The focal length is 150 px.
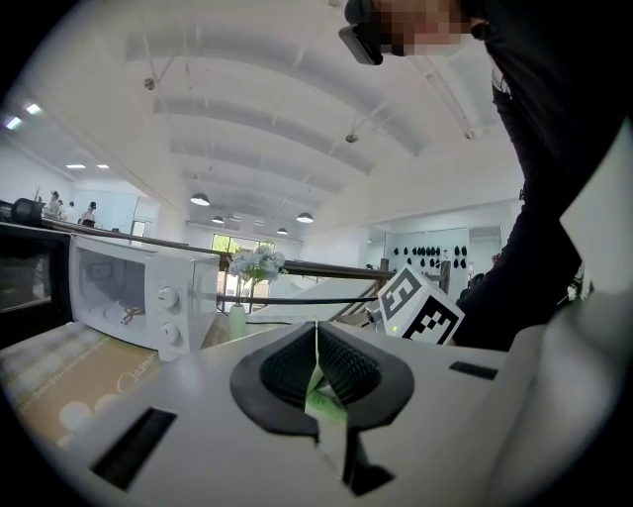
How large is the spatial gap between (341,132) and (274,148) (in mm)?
1524

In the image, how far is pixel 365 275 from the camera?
107.2cm

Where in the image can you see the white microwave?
[137,303]

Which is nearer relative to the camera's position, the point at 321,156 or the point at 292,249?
the point at 321,156

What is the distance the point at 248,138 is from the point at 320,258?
4.123 m

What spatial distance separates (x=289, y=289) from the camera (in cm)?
596.9

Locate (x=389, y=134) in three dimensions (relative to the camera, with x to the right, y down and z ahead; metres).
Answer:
(1.328, -2.065, 2.103)

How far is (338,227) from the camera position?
446.8cm

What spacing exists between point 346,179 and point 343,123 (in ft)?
5.827

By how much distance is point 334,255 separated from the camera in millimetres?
4704

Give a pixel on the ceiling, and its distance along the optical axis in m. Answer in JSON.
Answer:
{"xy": [296, 119], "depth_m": 2.257}

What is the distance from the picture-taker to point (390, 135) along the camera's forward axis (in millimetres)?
2120

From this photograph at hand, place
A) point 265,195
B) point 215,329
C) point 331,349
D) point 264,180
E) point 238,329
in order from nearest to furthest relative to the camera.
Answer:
1. point 331,349
2. point 238,329
3. point 215,329
4. point 264,180
5. point 265,195

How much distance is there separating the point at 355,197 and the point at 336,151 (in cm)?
141.9

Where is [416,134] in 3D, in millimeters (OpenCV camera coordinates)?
(1875, -2131, 2010)

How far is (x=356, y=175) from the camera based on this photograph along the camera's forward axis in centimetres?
370.5

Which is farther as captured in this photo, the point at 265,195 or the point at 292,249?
the point at 292,249

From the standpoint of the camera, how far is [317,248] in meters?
5.445

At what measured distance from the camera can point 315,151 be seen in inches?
119.00
